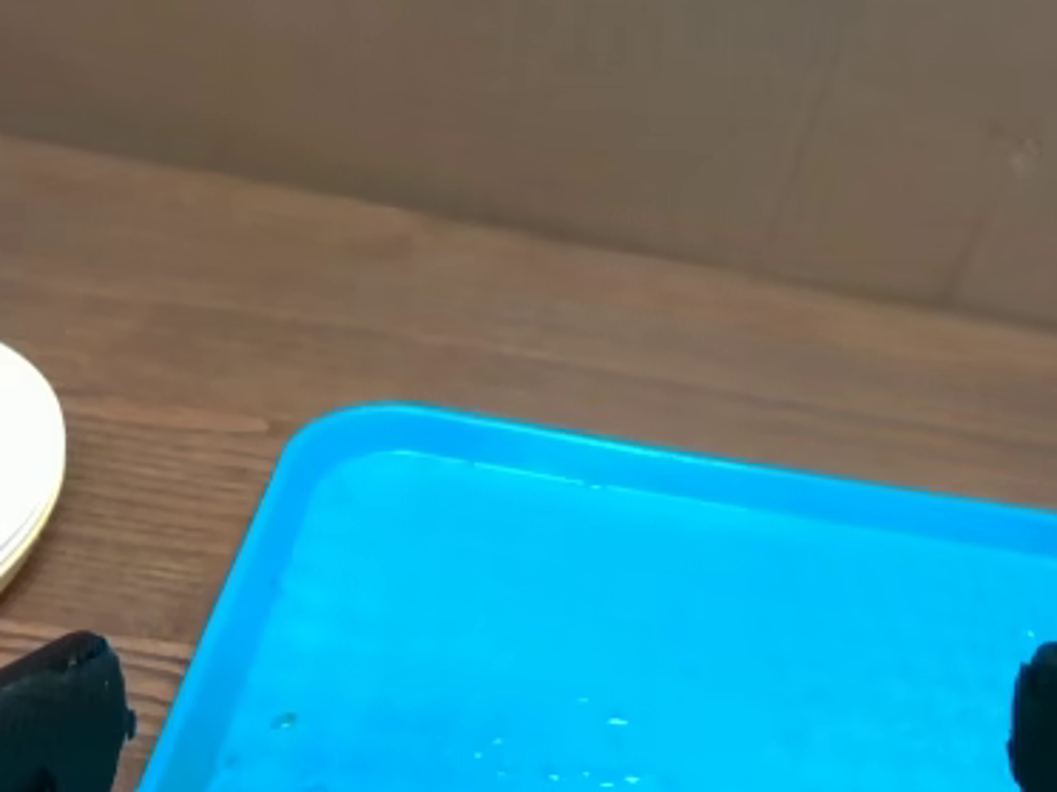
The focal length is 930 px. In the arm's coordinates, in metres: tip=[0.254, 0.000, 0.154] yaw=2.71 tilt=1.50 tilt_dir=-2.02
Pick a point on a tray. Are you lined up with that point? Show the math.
Tray: at (581, 651)
Going straight down, the gripper lands: below the picture
Error right in the picture ≈ 0.042 m
Error up in the picture ≈ 0.155 m
Picture right, in the arm's axes = (cos(yaw), sin(yaw)) = (cos(2.71), sin(2.71)) = (-0.908, 0.418)
Picture up, in the arm's axes = (-sin(yaw), cos(yaw)) = (-0.418, -0.908)
Move = error right * picture right + error up * picture up = 0.042 * (-0.908, 0.418) + 0.155 * (-0.418, -0.908) = (-0.103, -0.123) m
Goal = tip + move = (0.254, 0.000) + (-0.103, -0.123) = (0.151, -0.123) m
Length of the move = sqrt((-0.103)^2 + (-0.123)^2) = 0.160 m
Lined up (within 0.02 m)? 0.160 >= 0.02, so no
